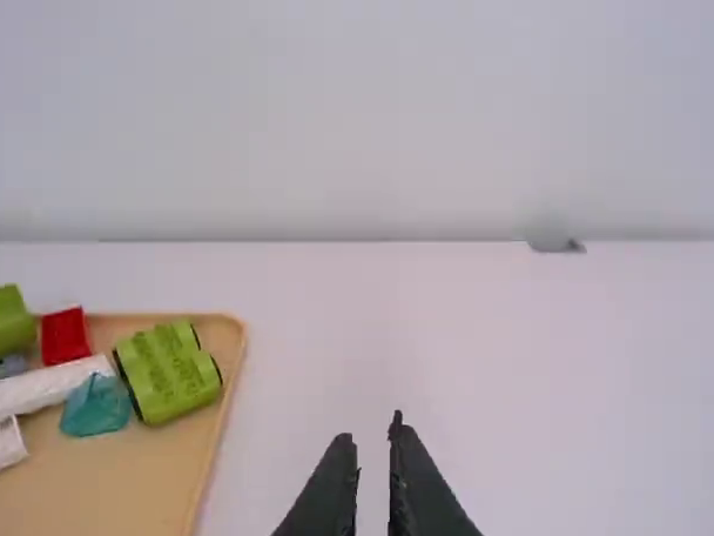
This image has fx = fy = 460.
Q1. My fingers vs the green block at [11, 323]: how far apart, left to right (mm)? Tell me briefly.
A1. 281 mm to the left or so.

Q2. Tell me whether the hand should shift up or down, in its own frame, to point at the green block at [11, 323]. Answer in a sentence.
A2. Move the gripper down.

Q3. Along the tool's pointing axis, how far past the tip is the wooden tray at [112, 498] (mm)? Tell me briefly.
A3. 123 mm from the fingertips.

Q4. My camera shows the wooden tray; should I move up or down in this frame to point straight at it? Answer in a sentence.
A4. The gripper should go down.

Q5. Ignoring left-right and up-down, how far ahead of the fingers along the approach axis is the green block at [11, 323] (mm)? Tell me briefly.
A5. The green block at [11, 323]: 235 mm.

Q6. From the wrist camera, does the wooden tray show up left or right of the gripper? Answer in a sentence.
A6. For the wooden tray, it's left.

